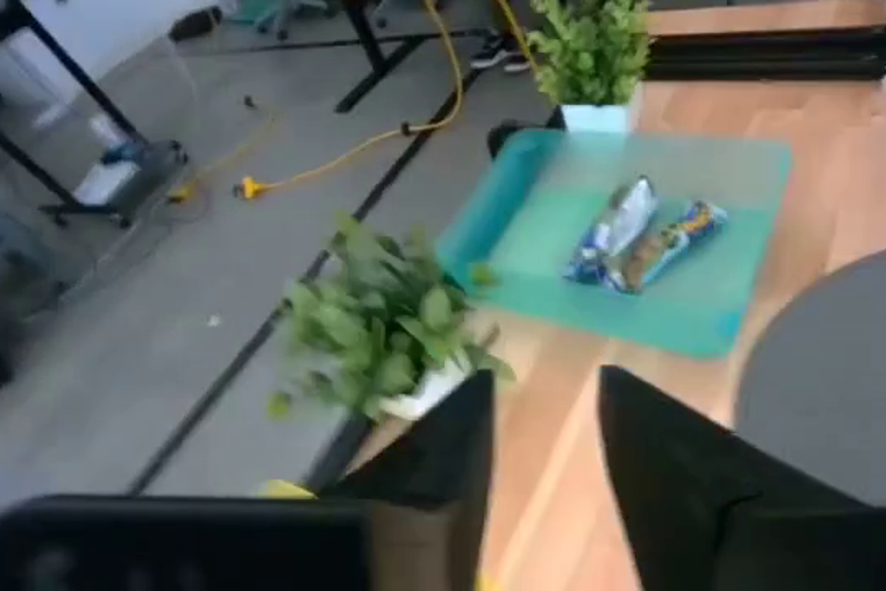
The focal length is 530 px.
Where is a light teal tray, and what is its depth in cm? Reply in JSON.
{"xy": [540, 196], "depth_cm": 57.6}
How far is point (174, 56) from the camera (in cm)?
437.5
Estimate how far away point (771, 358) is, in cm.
38.7
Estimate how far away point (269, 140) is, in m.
2.90
